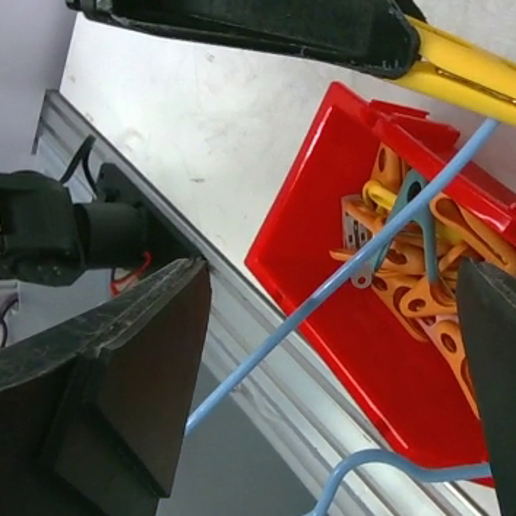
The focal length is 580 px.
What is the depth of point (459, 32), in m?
0.33
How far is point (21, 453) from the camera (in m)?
0.07
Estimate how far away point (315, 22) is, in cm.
15.1
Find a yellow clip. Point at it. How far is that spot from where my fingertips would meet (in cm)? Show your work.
Where the fingertips would meet: pixel (322, 265), depth ≈ 14.9 cm
Yellow clip: pixel (455, 70), depth ≈ 15.0 cm
Forward = object depth - fingertip depth = 15.0 - 14.9 = 0.1 cm
Right of the fingertips ≈ 3.5 cm
Down from the fingertips ≈ -5.0 cm
Distance = sqrt(forward^2 + right^2 + down^2) = sqrt(0.1^2 + 3.5^2 + (-5.0)^2) = 6.1 cm
